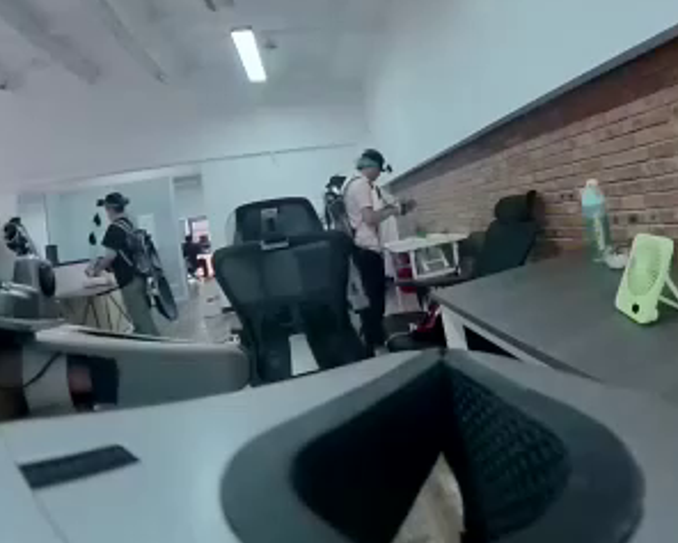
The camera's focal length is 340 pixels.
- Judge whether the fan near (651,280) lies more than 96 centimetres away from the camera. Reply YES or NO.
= NO
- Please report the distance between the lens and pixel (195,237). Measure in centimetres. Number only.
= 525.7
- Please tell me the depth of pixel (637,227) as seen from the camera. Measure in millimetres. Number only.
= 986
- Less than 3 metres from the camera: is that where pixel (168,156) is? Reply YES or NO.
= NO
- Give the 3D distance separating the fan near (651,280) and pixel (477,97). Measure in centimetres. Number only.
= 165.4
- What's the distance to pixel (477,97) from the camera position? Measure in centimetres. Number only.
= 171.8
